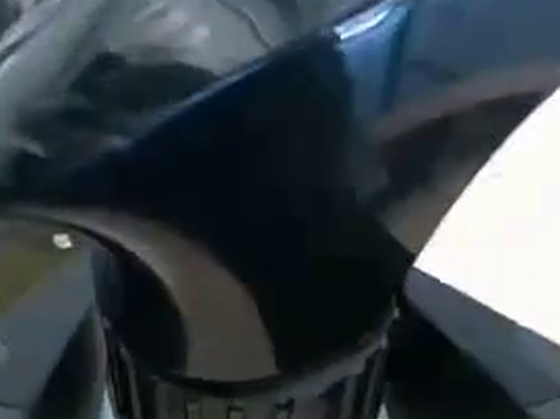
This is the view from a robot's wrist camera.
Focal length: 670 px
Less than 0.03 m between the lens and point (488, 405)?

no

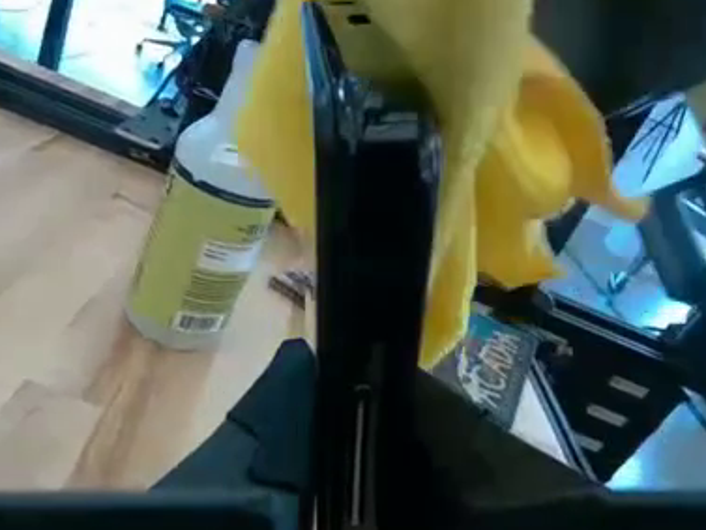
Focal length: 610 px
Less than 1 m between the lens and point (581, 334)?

yes

